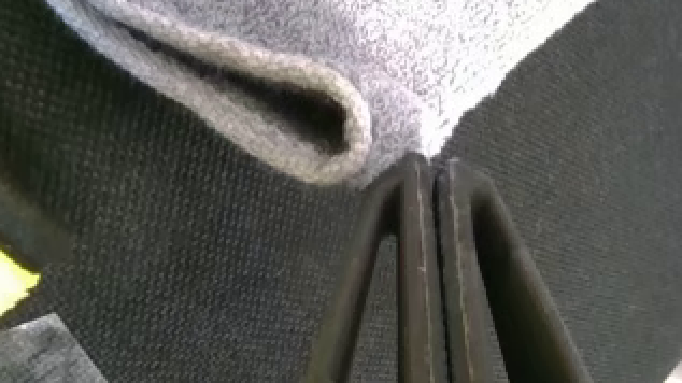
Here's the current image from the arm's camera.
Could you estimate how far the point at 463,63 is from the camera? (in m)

0.170 meters

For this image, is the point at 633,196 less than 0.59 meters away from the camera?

yes

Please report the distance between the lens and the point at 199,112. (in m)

0.133 meters

